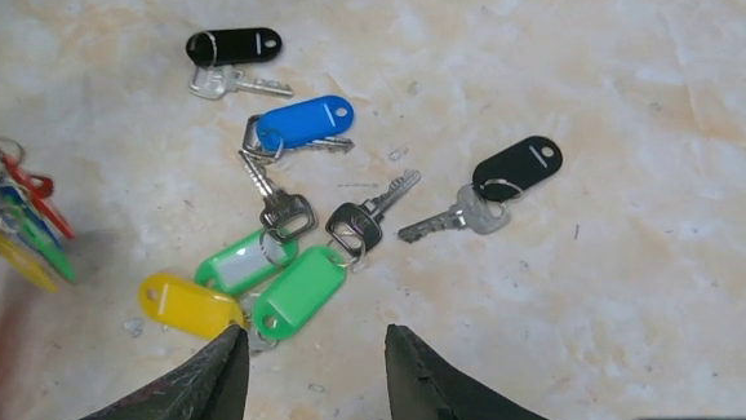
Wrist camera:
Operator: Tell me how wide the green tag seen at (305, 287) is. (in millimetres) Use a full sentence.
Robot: The breadth of the green tag seen at (305, 287) is about 22 mm.
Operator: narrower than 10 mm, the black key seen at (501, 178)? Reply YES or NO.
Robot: NO.
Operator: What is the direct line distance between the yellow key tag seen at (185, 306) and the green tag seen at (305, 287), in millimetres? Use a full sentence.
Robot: Measured in 3D, the distance from the yellow key tag seen at (185, 306) to the green tag seen at (305, 287) is 52 mm.
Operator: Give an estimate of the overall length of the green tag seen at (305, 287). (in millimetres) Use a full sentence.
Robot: The longest measurement of the green tag seen at (305, 287) is around 49 mm.
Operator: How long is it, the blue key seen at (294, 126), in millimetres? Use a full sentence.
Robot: At its longest, the blue key seen at (294, 126) measures roughly 48 mm.
